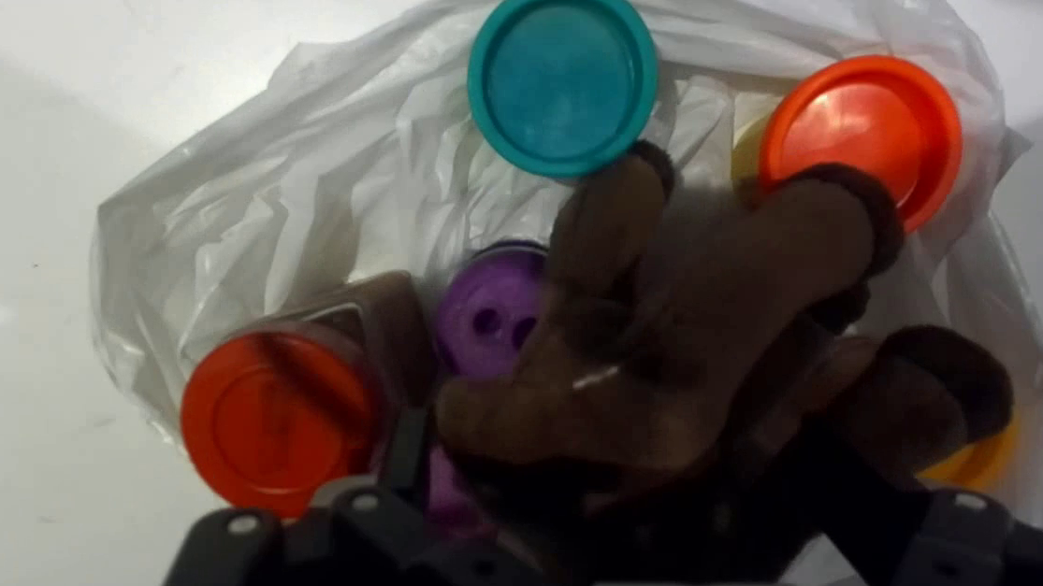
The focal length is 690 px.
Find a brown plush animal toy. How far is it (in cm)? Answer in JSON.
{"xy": [689, 392], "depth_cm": 13.6}
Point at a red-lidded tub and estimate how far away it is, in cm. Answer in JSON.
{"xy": [866, 132], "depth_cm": 18.8}
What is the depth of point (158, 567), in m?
0.280
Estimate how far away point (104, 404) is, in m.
0.267
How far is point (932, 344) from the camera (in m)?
0.160
